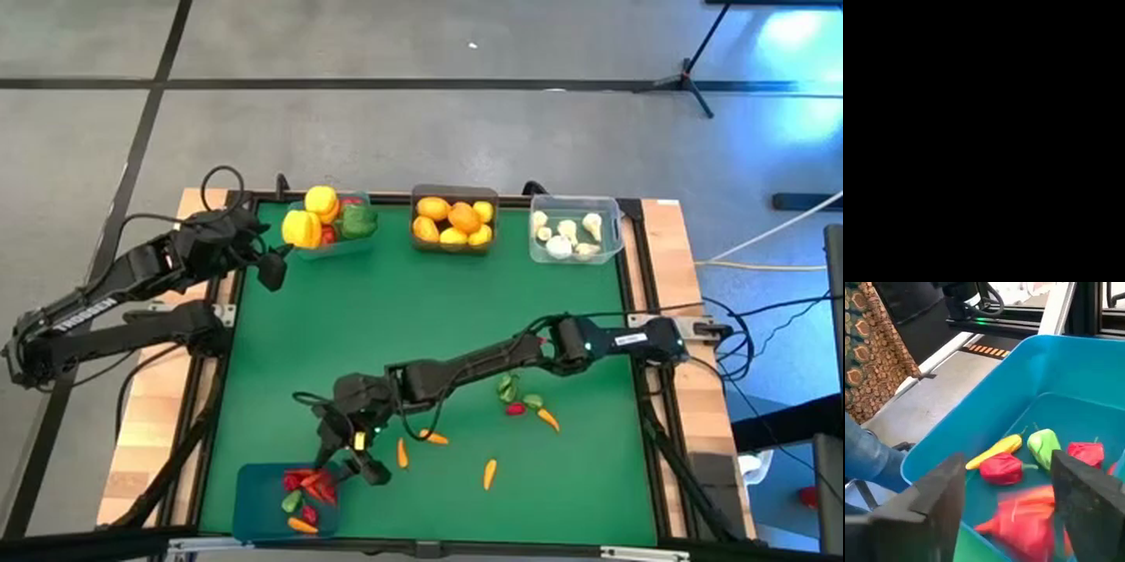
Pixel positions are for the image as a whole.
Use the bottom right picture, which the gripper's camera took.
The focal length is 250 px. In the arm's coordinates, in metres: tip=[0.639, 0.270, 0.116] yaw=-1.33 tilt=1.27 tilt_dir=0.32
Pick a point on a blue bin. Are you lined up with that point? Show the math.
Blue bin: at (1096, 375)
Where the gripper would land if lowered straight down: (1027, 540)
Offset right in the image ≈ 0.087 m
Offset up in the image ≈ 0.132 m
Image right, in the arm's axes = (cos(yaw), sin(yaw)) = (cos(-1.33), sin(-1.33)) = (0.238, -0.971)
Image up, in the arm's axes = (-sin(yaw), cos(yaw)) = (0.971, 0.238)
Move = offset right · image right + offset up · image up = 0.087 · (0.238, -0.971) + 0.132 · (0.971, 0.238) = (0.149, -0.053) m
New position = tip + move = (0.639, 0.270) + (0.149, -0.053) = (0.788, 0.217) m
Distance to move = √(0.149² + (-0.053)²) = 0.158 m
Lined up (within 0.02 m)? 0.158 ≥ 0.02, so no
